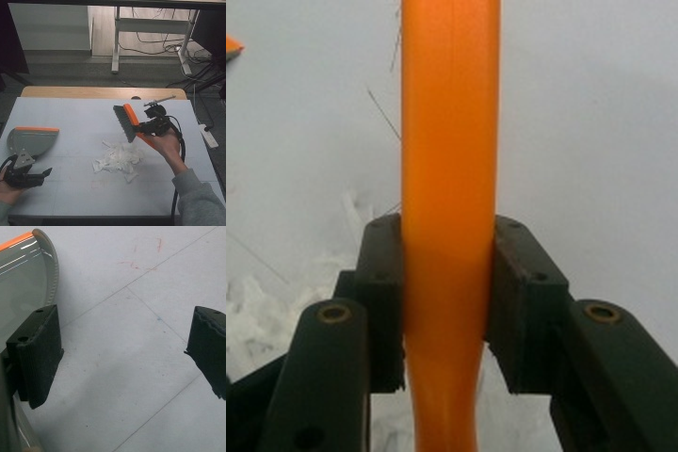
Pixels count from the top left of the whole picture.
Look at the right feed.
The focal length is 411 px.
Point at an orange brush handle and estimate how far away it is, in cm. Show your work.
Location: (451, 142)
Edges: (402, 225), (494, 226)
Apparent size = √((494 - 402)² + (226 - 225)²) = 92 px
Real size ≈ 2.1 cm
Depth = focal length × real size / apparent size = 411 × 2.1 / 92 = 9.4 cm
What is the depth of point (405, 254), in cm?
9.3
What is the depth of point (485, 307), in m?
0.095
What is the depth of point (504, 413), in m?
0.197
